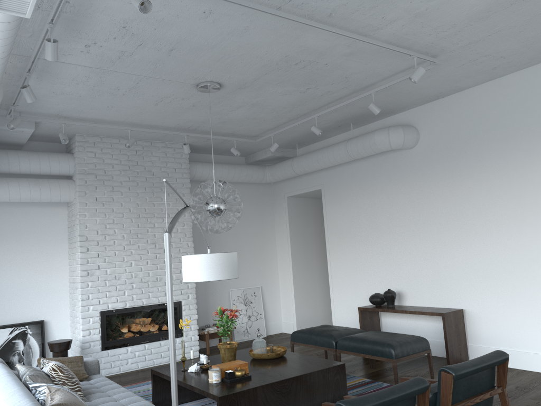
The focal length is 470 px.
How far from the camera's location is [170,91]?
500cm

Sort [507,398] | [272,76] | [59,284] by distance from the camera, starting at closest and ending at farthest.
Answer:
[507,398]
[272,76]
[59,284]

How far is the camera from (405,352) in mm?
4704

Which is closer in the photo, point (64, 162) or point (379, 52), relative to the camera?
point (379, 52)

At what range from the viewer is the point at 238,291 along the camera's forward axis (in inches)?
318

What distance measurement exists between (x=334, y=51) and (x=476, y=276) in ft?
10.3

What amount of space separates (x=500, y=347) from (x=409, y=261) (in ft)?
4.92

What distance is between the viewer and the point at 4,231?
6.18 metres

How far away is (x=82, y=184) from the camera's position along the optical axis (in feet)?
20.6

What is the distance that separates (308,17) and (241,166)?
4.46 metres

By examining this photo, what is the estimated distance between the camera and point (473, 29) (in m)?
4.03

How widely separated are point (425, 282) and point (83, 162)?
15.8 feet

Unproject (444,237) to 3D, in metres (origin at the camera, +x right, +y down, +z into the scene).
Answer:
(2.17, 0.43, 5.87)

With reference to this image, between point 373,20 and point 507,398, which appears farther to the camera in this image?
point 373,20

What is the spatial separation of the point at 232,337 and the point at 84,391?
4.18 meters

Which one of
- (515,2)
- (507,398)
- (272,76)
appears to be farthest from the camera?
(272,76)

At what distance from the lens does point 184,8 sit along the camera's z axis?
3.36 metres

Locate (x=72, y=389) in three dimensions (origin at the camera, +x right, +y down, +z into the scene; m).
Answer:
(-1.52, 1.43, 3.59)

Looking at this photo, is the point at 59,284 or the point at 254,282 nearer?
the point at 59,284

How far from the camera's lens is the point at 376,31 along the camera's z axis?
3.94 metres

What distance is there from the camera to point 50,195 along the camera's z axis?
614cm

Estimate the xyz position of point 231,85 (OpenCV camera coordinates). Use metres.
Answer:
(-0.41, -1.24, 4.94)

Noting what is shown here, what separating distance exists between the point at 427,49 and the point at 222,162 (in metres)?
4.57
